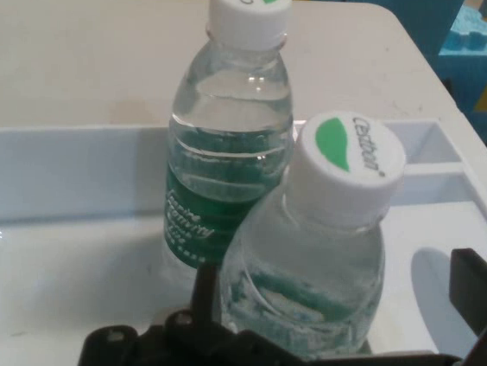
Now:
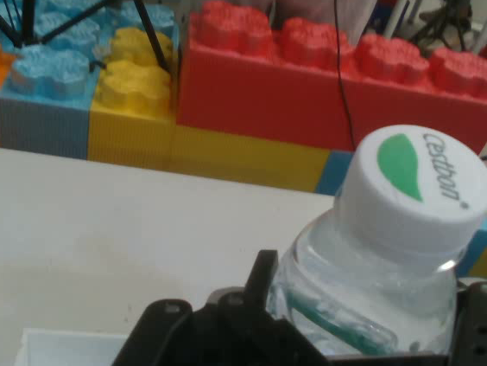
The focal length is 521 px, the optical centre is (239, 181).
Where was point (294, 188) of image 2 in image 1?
hidden
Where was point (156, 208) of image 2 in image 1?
[115, 29]
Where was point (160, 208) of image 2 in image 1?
[119, 27]
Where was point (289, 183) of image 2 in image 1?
hidden
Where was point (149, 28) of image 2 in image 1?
out of view
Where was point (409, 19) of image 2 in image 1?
out of view
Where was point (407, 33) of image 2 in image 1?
out of view
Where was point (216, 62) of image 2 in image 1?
out of view
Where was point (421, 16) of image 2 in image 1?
out of view
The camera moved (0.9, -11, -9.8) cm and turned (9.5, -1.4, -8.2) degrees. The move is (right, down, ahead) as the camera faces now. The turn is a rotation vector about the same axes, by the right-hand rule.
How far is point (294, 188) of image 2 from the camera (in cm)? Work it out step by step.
In image 1: hidden, so can't triangulate
Estimated depth ≈ 107.1 cm
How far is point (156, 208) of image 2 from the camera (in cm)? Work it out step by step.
In image 1: (115, 29)
Lens distortion: small
With the camera's turn undone = (115, 29) rotated by (-9.5, 1.4, 8.2) degrees = (148, 105)
Shift in y = 105 - 208 = -103 px
Pixels from centre = 105 - 181 = -76 px
Depth = (focal length * move down - pixels from centre * move ahead) / shift = (521 * (-11) - (-76) * (-9.8)) / (-103) = (-5731 - 744.8) / (-103) = -6475.8 / (-103) = 62.9 cm
